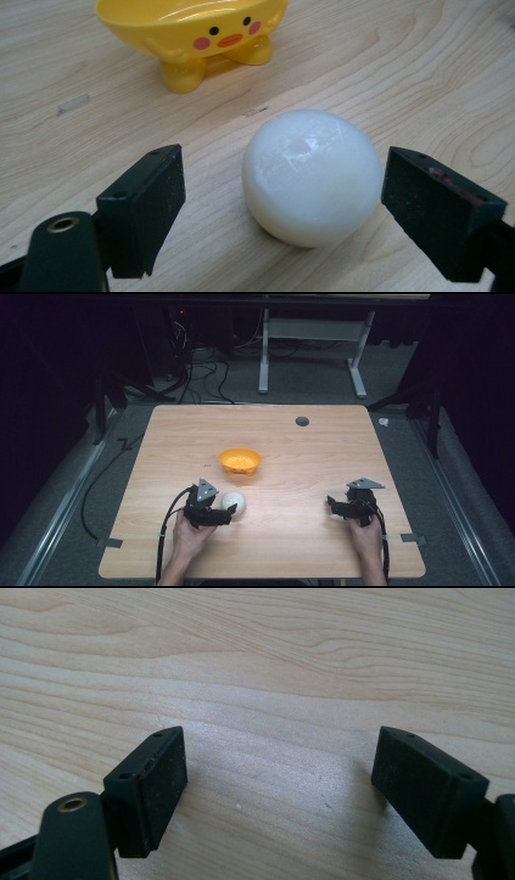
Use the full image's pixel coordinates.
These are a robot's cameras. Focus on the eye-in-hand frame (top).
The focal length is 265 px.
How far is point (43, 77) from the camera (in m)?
0.194
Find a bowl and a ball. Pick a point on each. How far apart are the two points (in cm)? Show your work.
Bowl: pixel (191, 28), depth ≈ 14.3 cm
Ball: pixel (311, 177), depth ≈ 11.2 cm
Gap in the image plane ≈ 9.7 cm
Depth gap = 14.3 - 11.2 = 3.1 cm
Straight-line distance = √(gap in the image plane² + depth gap²) = √(9.7² + 3.1²) = 10.2 cm
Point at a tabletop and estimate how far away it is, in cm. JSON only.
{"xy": [425, 78], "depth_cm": 20.1}
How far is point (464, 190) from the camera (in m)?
0.065
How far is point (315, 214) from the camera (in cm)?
10.8
